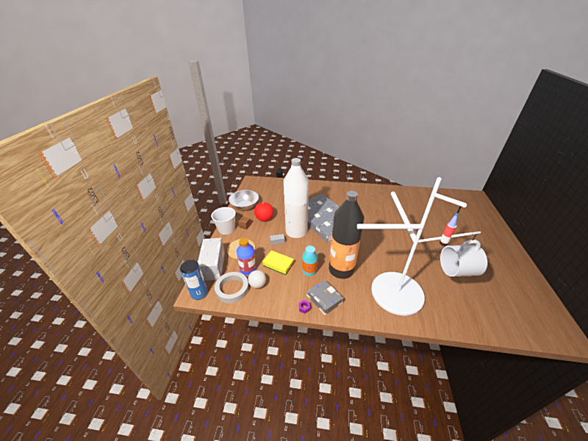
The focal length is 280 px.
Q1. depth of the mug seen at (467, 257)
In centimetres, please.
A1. Around 75.9 cm.

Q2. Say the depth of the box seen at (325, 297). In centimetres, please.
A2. Around 83.6 cm.

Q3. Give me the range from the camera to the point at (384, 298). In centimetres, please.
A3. Around 84.8 cm.

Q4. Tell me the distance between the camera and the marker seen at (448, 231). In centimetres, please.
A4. Around 58.3 cm.

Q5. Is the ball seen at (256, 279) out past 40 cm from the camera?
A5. Yes.

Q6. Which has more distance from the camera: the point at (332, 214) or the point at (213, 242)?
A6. The point at (332, 214).

